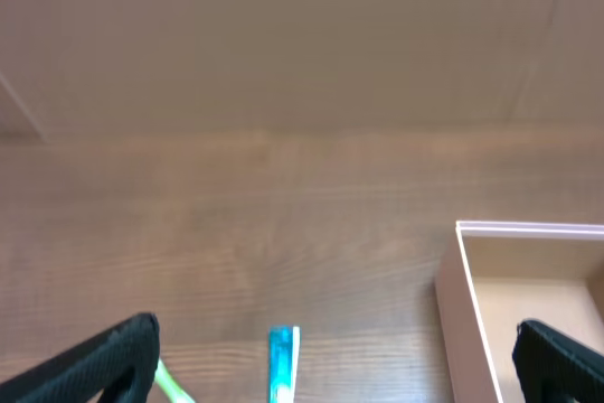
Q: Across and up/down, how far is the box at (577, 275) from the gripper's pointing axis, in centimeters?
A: 28.4 cm right, 19.4 cm down.
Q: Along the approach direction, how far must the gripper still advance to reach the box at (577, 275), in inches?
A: 10.9 in.
